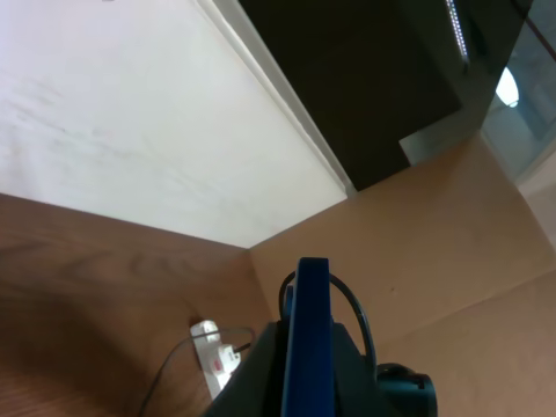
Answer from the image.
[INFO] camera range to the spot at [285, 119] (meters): 0.599
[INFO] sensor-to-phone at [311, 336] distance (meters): 0.074
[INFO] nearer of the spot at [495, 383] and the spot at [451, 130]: spot at [495, 383]
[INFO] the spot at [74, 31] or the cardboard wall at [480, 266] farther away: cardboard wall at [480, 266]
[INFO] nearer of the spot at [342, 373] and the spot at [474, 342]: spot at [342, 373]
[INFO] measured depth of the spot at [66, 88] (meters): 0.399
